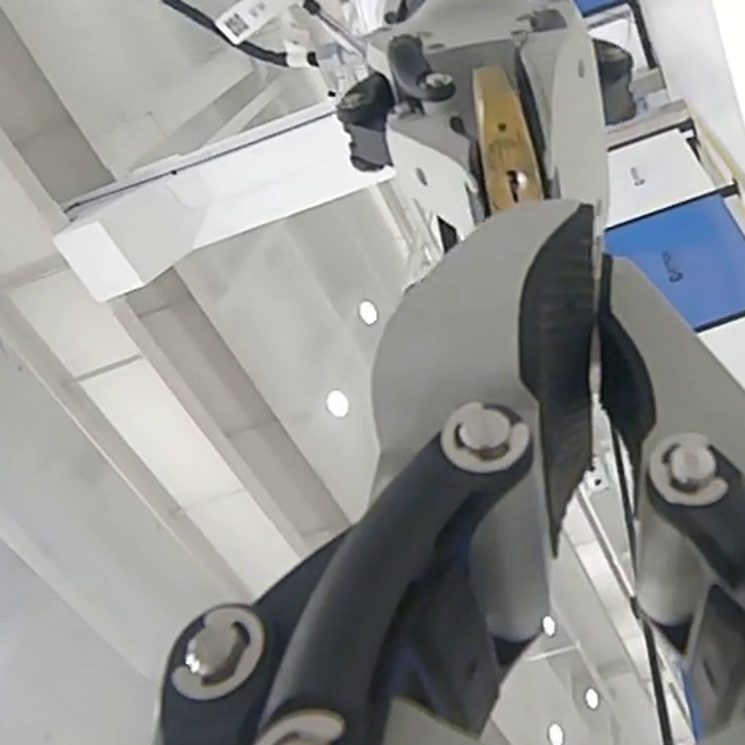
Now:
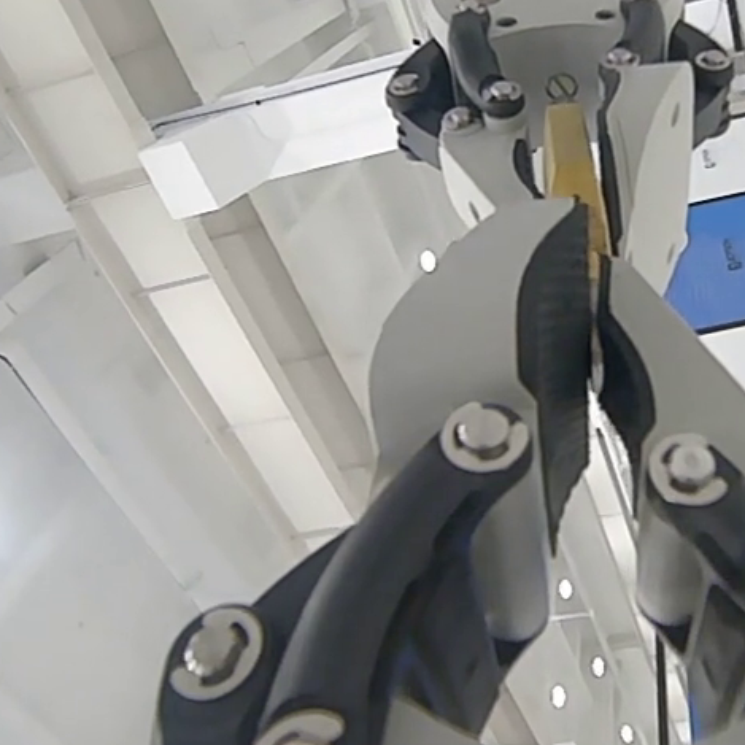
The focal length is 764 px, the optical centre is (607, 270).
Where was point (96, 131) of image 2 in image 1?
[5, 220]
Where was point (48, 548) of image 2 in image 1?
[2, 662]
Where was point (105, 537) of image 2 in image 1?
[61, 642]
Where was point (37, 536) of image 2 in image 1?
out of view
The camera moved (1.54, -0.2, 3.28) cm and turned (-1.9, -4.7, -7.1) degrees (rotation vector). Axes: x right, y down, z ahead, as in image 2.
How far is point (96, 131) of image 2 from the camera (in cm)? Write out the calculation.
In image 1: (5, 220)
Lens distortion: too large to triangulate
Estimated depth ≈ 349.9 cm
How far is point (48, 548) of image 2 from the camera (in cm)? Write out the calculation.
In image 1: (2, 662)
Lens distortion: too large to triangulate
Estimated depth ≈ 306.4 cm
